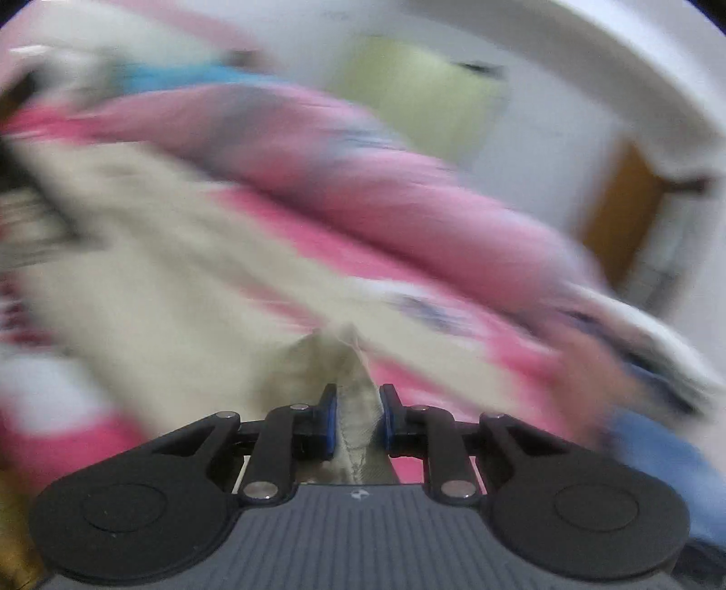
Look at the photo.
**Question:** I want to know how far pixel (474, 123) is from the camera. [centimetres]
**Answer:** Roughly 208.8 centimetres from the viewpoint.

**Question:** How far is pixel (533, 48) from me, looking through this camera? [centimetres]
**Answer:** The depth is 179.4 centimetres.

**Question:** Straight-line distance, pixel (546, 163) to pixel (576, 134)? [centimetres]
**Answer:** Roughly 38.5 centimetres.

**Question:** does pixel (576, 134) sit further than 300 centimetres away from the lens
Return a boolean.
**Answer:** false

